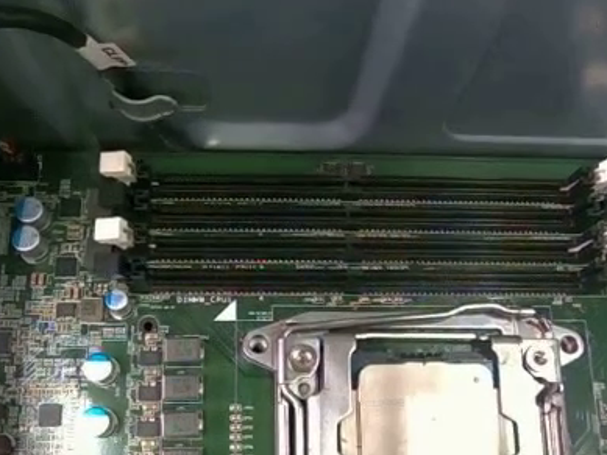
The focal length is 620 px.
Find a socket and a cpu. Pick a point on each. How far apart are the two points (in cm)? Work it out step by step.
Socket: at (295, 404), depth ≈ 17.6 cm
Cpu: at (428, 446), depth ≈ 17.2 cm
Offset in the image plane ≈ 3.8 cm
Depth offset = 17.6 - 17.2 = 0.4 cm
Total distance = √(offset in the image plane² + depth offset²) = √(3.8² + 0.4²) = 3.8 cm
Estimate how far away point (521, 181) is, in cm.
19.6
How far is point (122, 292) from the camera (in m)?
0.18
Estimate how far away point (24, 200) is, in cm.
18.3
